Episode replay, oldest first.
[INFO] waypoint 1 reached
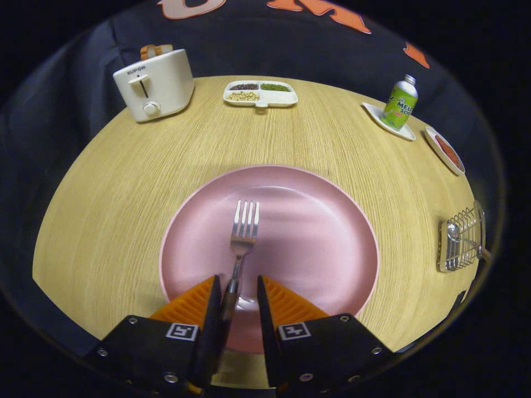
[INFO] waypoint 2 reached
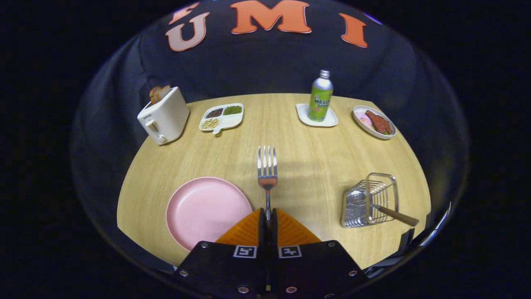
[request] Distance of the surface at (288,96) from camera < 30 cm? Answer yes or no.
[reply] no
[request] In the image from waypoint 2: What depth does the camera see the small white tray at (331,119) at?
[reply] The camera is 43.6 cm from the small white tray at (331,119).
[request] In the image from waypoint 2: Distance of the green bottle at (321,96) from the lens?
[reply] About 35.0 cm.
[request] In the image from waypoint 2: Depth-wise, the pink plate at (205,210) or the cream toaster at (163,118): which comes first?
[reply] The pink plate is closest.
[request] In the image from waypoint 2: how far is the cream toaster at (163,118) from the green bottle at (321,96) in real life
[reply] That's roughly 49.9 cm.
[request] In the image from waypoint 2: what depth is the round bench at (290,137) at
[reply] Estimated at 39.6 cm.
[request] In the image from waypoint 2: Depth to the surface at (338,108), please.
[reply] Somewhere near 49.3 cm.
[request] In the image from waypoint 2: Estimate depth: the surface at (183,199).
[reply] I'd estimate 26.1 cm.
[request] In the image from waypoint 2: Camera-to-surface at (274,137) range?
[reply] Estimated at 40.2 cm.
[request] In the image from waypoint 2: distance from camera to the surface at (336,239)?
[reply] The camera is 18.8 cm from the surface at (336,239).
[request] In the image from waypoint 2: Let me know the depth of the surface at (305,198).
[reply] It's about 26.6 cm away.
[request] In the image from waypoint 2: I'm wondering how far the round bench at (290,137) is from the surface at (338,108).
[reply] Best guess: 29.9 cm.
